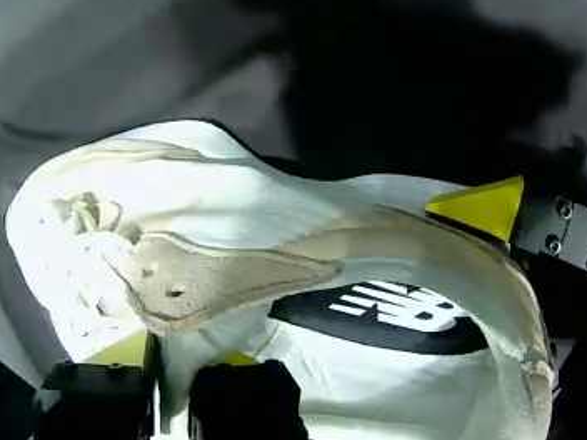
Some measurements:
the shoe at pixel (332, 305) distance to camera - 0.143 metres
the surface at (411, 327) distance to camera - 0.139 metres
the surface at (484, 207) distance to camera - 0.110 metres
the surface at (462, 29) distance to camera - 0.129 metres
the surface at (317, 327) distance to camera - 0.150 metres
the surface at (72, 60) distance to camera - 0.176 metres
